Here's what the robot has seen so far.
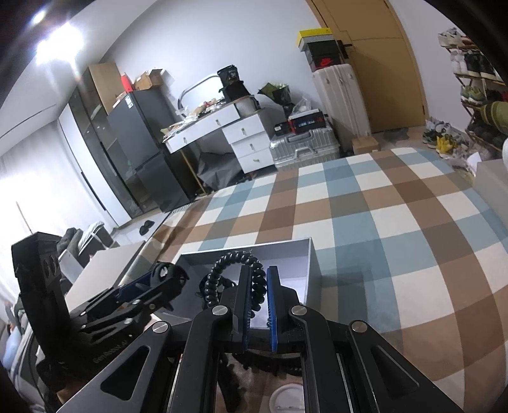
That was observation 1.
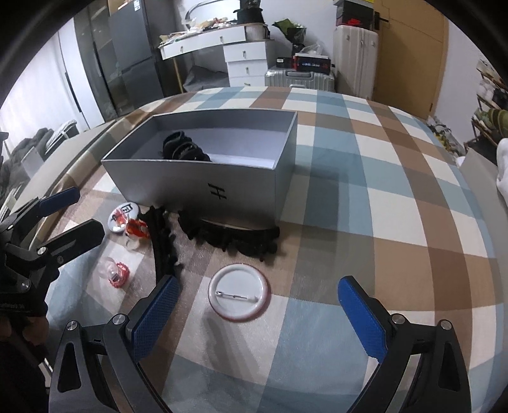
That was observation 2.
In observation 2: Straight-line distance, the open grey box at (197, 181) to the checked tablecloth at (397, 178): 8.7 in.
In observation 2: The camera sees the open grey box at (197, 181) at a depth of 5.2 in.
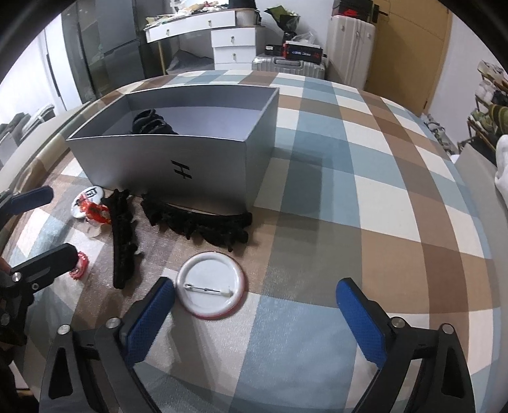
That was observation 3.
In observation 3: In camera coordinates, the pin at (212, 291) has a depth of 4.4 in.
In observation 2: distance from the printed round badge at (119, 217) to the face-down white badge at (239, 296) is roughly 6.2 in
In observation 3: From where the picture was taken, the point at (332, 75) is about 45.6 in away.
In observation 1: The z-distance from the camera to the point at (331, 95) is 45.2 in.
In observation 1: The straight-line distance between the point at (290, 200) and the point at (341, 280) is 8.6 in.
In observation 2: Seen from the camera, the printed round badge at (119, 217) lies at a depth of 6.9 in.
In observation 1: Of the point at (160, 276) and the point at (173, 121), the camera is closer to the point at (160, 276).
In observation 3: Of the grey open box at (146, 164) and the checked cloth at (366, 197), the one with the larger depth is the checked cloth.
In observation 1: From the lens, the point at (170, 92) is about 68.8 in away.
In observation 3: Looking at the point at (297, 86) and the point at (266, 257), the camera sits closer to the point at (266, 257).
